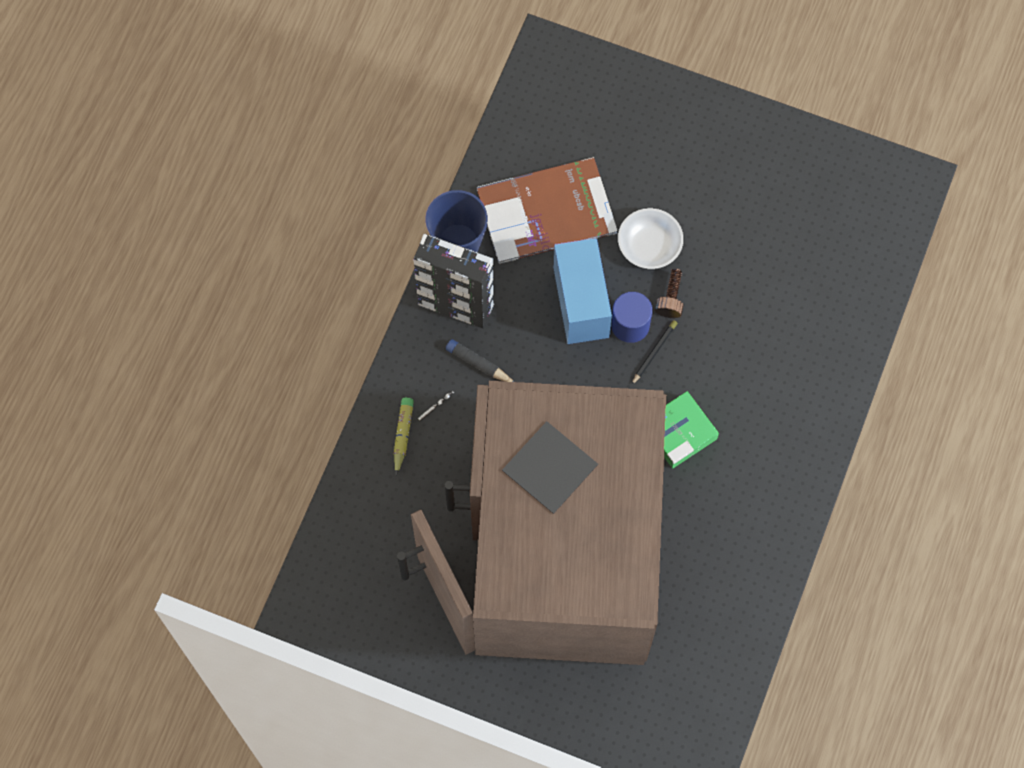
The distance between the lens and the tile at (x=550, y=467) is 2.71 meters.
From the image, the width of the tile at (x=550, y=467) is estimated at 0.09 meters.
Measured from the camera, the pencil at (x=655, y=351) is 3.00 meters away.
